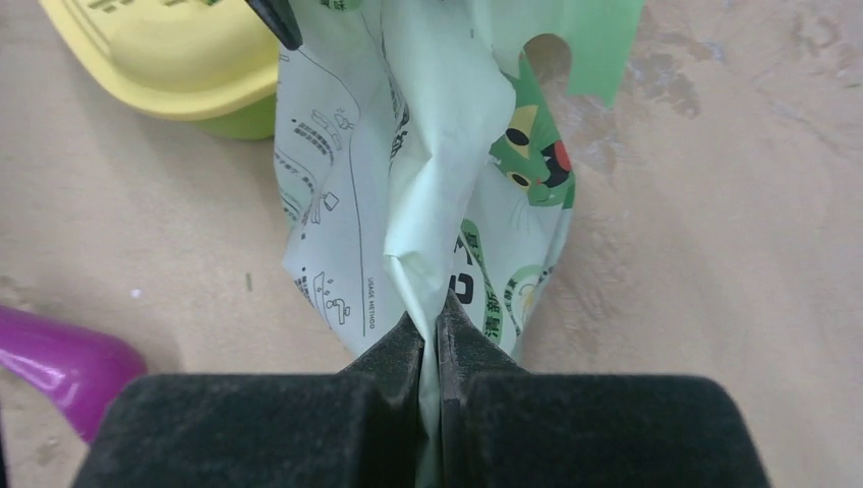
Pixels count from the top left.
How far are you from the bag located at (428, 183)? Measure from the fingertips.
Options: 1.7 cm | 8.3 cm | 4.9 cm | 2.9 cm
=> 4.9 cm
